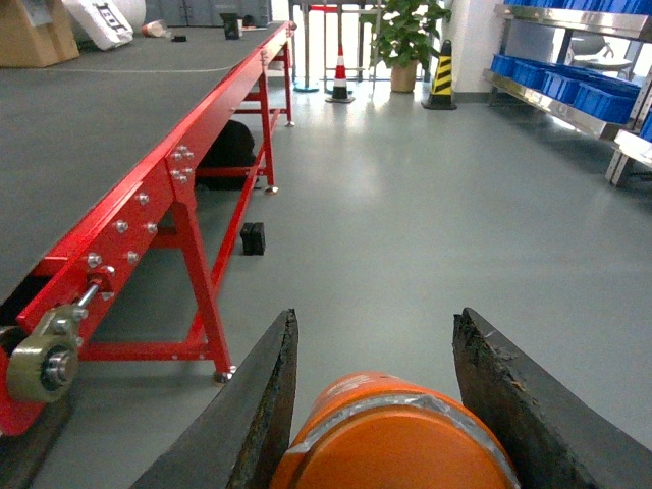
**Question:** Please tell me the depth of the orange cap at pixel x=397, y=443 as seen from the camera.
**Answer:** Around 0.065 metres.

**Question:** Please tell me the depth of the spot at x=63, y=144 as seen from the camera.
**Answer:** Around 0.853 metres.

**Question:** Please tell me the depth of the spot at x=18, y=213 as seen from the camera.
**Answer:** Around 0.600 metres.

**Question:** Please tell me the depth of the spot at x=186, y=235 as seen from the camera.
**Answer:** Around 0.976 metres.

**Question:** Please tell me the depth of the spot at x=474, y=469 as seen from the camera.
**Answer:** Around 0.063 metres.

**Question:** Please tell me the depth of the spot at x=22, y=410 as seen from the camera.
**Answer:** Around 0.407 metres.

